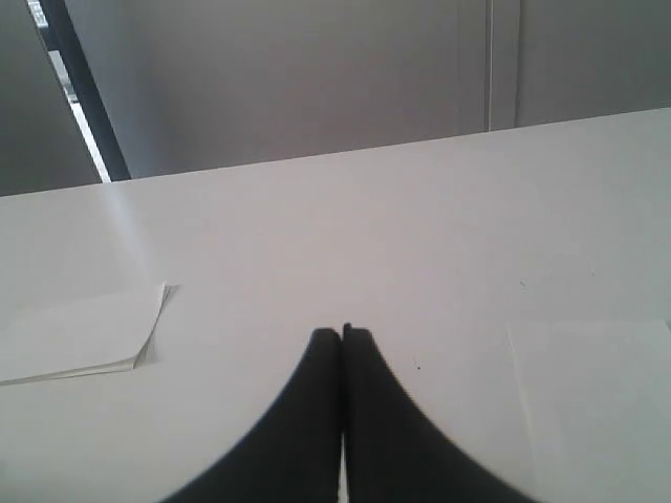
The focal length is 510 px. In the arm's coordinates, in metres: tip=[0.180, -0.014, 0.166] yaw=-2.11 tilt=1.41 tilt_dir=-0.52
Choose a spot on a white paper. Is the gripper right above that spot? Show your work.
White paper: at (592, 379)
Going straight down, the gripper lands: below the picture
Offset right in the picture ≈ 0.145 m
Offset up in the picture ≈ 0.151 m
Picture right, in the arm's axes = (cos(yaw), sin(yaw)) = (cos(-2.11), sin(-2.11)) = (-0.513, -0.858)
Picture up, in the arm's axes = (-sin(yaw), cos(yaw)) = (0.858, -0.513)
Move = offset right × picture right + offset up × picture up = 0.145 × (-0.513, -0.858) + 0.151 × (0.858, -0.513) = (0.055, -0.202) m
Goal = tip + move = (0.180, -0.014) + (0.055, -0.202) = (0.235, -0.216) m
Distance to move = √(0.055² + (-0.202)²) = 0.209 m
Lined up (within 0.02 m)? 0.209 ≥ 0.02, so no
